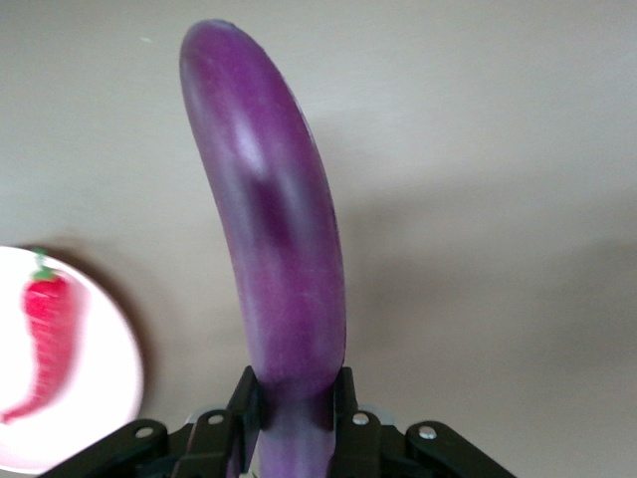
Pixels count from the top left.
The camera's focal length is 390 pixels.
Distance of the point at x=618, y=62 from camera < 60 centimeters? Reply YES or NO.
YES.
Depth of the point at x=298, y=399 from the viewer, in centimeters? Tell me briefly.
The z-distance from the camera to the point at x=298, y=399 is 13.9 centimeters.
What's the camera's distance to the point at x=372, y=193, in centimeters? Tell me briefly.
The camera is separated from the point at x=372, y=193 by 29.7 centimeters.
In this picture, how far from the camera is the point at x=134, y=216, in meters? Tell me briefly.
The point at x=134, y=216 has a depth from the camera of 0.309 meters.
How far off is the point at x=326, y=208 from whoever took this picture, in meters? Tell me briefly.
The camera sees the point at x=326, y=208 at a depth of 0.126 meters.
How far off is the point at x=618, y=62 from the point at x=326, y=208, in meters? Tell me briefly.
A string stretched from the point at x=326, y=208 to the point at x=618, y=62 would measure 0.275 meters.
